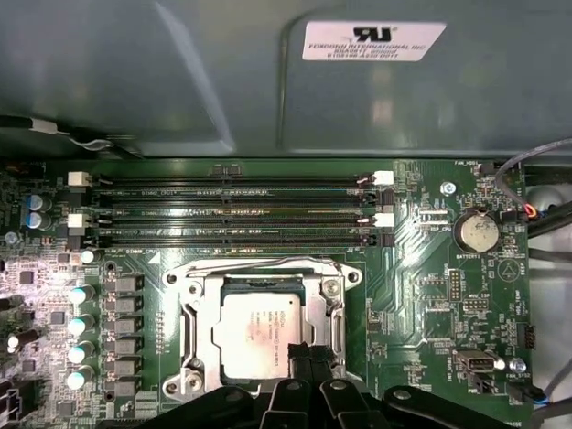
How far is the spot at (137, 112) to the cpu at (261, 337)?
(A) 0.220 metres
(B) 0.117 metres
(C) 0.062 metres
(B) 0.117 metres

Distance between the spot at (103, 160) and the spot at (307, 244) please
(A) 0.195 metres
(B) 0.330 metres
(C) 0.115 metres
(C) 0.115 metres

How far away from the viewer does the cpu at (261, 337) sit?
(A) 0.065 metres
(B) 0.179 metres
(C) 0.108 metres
(B) 0.179 metres

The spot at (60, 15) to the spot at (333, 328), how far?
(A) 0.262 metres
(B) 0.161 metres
(B) 0.161 metres

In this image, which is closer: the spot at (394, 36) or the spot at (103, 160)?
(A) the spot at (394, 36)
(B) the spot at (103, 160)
(A) the spot at (394, 36)

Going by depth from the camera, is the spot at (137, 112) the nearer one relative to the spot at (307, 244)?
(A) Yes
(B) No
(A) Yes

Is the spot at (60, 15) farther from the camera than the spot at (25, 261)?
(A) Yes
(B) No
(B) No

